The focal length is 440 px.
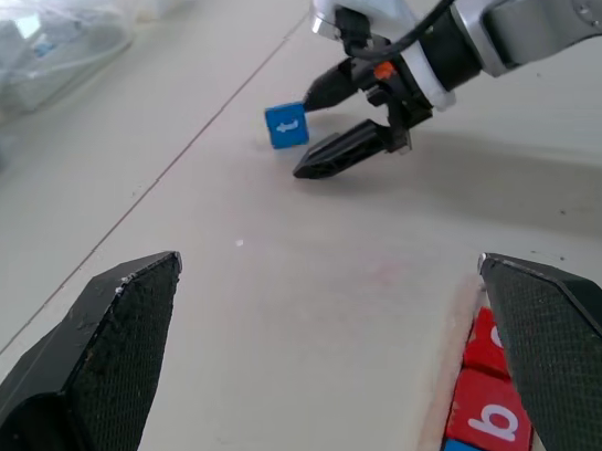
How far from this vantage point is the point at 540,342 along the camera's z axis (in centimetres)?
7.8

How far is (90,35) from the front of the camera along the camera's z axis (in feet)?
1.539

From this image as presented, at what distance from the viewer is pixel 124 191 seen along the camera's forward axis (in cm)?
32.8

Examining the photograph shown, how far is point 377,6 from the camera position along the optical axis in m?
0.244

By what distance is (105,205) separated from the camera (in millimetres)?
322

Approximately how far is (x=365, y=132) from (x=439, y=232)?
0.080m

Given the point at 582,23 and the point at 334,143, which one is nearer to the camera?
the point at 582,23

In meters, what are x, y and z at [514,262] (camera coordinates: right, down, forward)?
(0.044, 0.008, 0.090)

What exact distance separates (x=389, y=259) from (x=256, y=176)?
0.119 meters

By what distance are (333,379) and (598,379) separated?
157 millimetres

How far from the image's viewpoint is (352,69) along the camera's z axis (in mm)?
306

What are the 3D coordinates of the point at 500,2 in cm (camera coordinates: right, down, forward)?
(10.6, -11.8, 23.4)

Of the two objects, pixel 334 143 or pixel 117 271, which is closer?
pixel 117 271

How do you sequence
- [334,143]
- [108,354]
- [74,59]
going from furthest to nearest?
1. [74,59]
2. [334,143]
3. [108,354]

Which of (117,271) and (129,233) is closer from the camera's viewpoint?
(117,271)

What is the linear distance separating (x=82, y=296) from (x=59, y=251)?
10.27 inches

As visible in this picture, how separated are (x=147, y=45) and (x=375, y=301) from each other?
43.4cm

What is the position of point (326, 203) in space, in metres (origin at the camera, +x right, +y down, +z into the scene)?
(0.017, -0.014, 0.291)

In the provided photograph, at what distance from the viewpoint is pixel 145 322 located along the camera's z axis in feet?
0.258

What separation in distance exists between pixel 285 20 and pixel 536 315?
0.489m

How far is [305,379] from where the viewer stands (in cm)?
21.1

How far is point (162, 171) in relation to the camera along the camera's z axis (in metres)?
0.339

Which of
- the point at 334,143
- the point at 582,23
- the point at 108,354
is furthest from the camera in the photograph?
the point at 334,143
